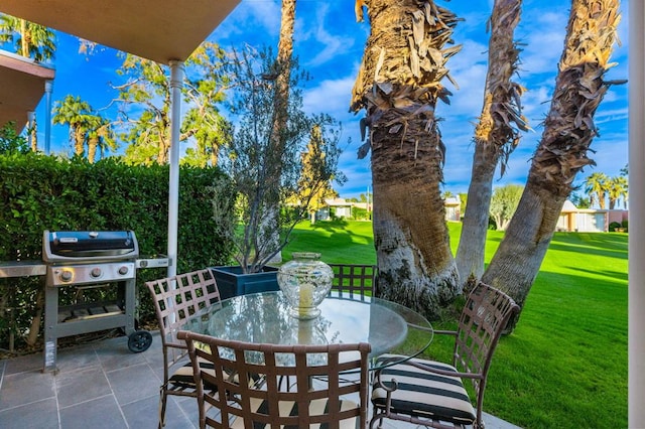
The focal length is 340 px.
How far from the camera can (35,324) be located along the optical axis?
2.97m

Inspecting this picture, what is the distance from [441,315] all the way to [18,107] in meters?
8.39

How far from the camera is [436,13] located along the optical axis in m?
3.06

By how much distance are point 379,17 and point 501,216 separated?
11.4ft

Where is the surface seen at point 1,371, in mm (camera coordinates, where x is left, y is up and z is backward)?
(2528, -1234, -2648)

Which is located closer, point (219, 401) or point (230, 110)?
point (219, 401)

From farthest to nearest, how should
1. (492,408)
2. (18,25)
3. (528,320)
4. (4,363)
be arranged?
(18,25), (528,320), (4,363), (492,408)

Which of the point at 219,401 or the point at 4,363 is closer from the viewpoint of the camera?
the point at 219,401

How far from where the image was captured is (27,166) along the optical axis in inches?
112

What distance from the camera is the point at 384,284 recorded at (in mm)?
3209

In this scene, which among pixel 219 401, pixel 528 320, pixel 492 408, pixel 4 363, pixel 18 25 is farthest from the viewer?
pixel 18 25

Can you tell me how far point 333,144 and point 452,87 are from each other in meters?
1.29

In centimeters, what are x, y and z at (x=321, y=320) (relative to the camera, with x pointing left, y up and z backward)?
(0, -58, -183)

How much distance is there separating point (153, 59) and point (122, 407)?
3.22m

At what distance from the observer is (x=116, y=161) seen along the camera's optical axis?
3.39 m

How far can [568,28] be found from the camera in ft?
9.51

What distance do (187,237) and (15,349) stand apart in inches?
68.0

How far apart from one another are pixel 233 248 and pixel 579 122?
3519 millimetres

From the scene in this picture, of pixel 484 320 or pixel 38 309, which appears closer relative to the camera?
pixel 484 320

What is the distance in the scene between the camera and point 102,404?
221cm

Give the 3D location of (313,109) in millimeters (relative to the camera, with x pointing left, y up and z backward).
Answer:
(94, 1156, -3689)

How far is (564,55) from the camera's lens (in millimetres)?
2877

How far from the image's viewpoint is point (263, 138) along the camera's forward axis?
3531 mm
